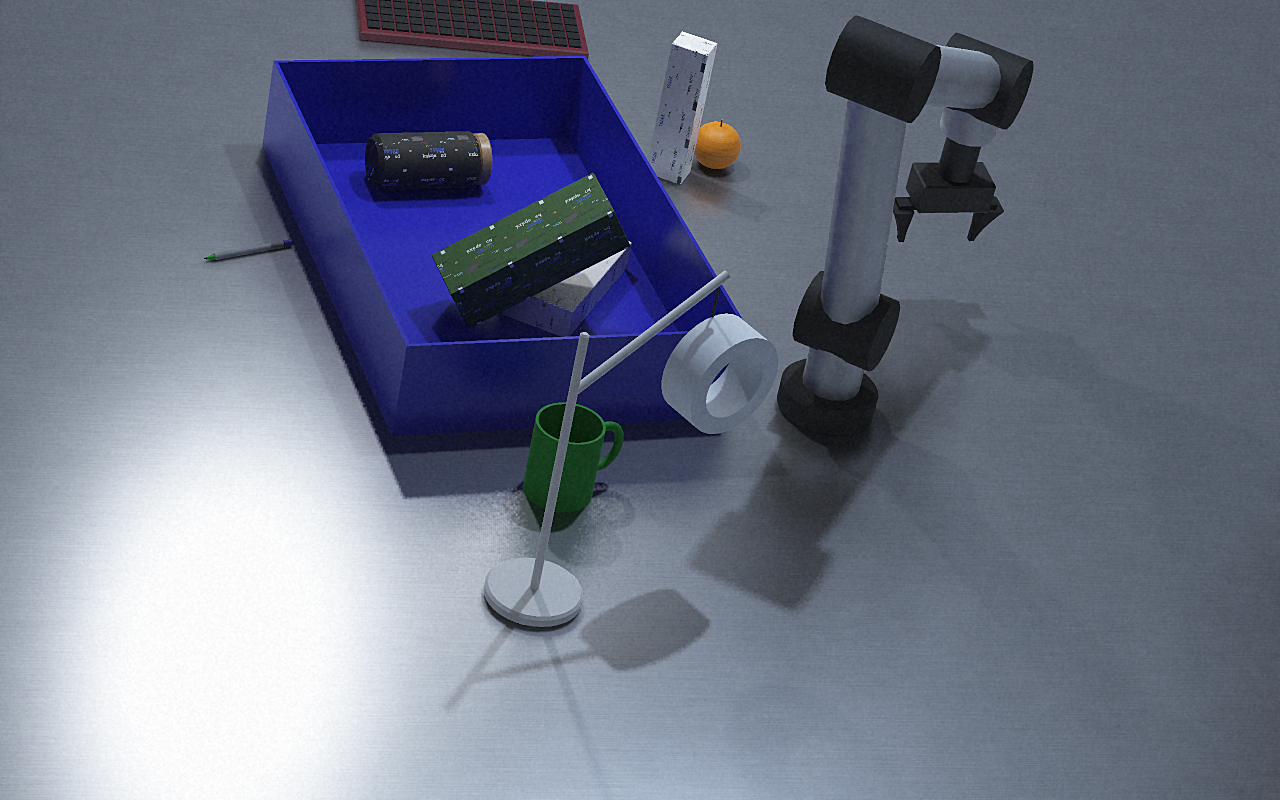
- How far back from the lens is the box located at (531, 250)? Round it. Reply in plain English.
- Close to 3.9 meters.
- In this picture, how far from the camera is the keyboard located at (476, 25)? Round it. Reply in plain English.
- Estimated at 4.6 meters.
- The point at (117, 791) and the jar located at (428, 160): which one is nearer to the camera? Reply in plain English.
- The nearer one is the point at (117, 791).
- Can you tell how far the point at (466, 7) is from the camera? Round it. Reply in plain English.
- Around 4.6 meters.
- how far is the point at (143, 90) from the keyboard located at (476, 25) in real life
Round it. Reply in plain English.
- roughly 0.5 meters
